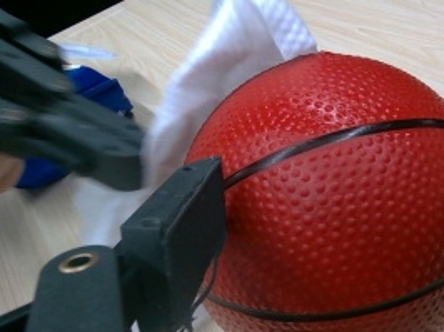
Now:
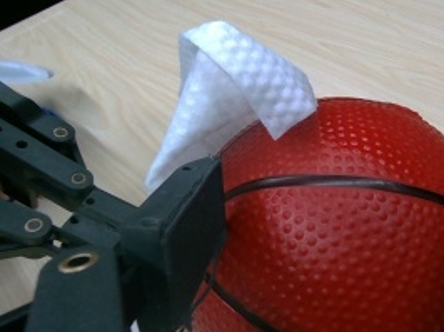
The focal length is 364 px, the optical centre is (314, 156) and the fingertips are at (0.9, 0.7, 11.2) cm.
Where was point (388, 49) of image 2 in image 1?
[424, 32]
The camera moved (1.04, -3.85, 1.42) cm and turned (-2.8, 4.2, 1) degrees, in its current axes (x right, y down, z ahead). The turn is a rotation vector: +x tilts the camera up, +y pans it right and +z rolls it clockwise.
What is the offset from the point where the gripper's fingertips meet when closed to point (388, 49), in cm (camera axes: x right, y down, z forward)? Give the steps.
Same point in image 1: (424, 32)
Lens distortion: small
Without the rotation = (424, 32) rotated by (2.8, -4.2, -1) degrees = (395, 13)
Shift in y = 13 - 49 = -36 px
Pixels from centre = 13 - 156 = -143 px
Depth = (focal length · move down - pixels from centre · move ahead) / shift = (364 · (-3.85) - (-143) · 1.42) / (-36) = (-1401.4 - (-203.06)) / (-36) = -1198.34 / (-36) = 33.3 cm
Right of the camera = (x - centre x) · depth / focal length = (388 - 314) · 33.3 / 364 = 6.8 cm
Down from the camera = (y - centre y) · depth / focal length = (49 - 156) · 33.3 / 364 = -9.8 cm
From the fingertips = (right, down, depth) - fingertips = (6.8, -9.8, 33.3) - (0.9, 0.7, 11.2) = (5.9, -10.5, 22.1) cm
If I closed now, would that point be between the fingertips? no
